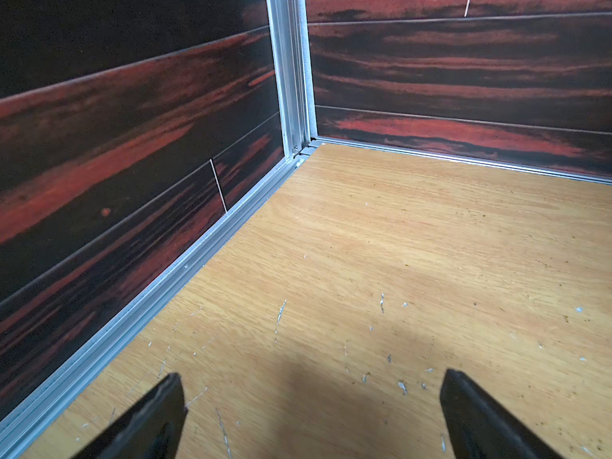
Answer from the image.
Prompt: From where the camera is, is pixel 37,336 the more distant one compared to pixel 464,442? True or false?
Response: True.

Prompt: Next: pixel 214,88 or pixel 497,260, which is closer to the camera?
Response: pixel 497,260

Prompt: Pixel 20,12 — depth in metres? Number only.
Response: 0.170

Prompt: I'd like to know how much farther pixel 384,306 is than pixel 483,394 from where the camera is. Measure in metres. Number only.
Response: 0.151

